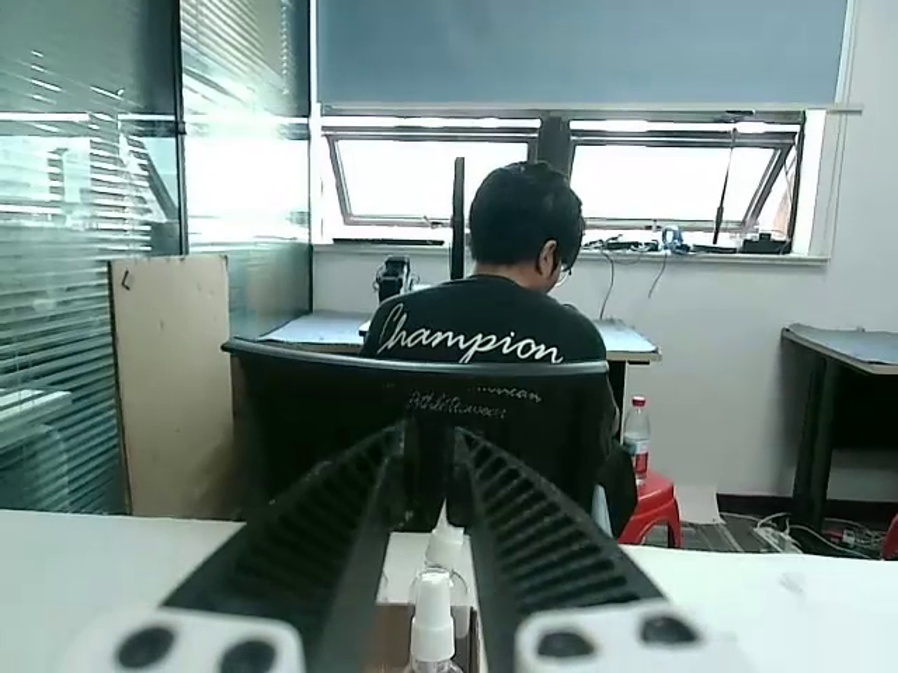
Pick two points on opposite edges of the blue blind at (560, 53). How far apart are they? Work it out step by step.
Real size: about 171.4 cm
Edges: (319, 53), (839, 53)
Size in pixels = 839 - 319 = 520 px
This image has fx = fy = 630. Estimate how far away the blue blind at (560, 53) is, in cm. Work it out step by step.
Distance from the camera = focal length * real size / size in pixels = 630 * 171.4 / 520 = 207.7 cm
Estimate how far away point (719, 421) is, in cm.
229.6
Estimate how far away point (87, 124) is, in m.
1.047
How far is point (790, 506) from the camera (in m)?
2.258
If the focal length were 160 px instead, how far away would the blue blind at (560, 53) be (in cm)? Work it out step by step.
Distance from the camera = focal length * real size / size in pixels = 160 * 171.4 / 520 = 52.7 cm
